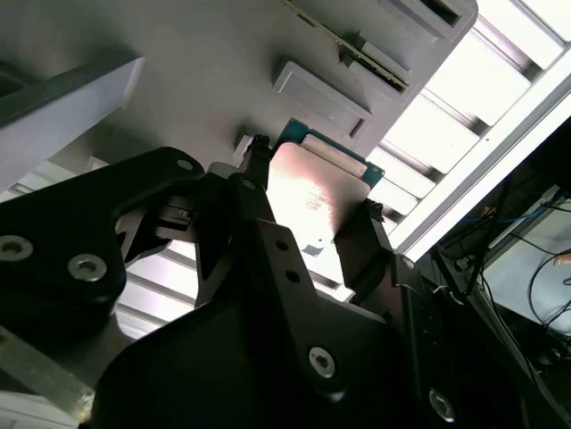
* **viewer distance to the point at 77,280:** 6.3 cm
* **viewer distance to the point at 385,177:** 24.2 cm
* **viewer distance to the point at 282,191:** 14.8 cm
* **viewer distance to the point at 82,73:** 14.8 cm
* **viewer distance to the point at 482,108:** 21.5 cm
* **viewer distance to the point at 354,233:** 14.9 cm
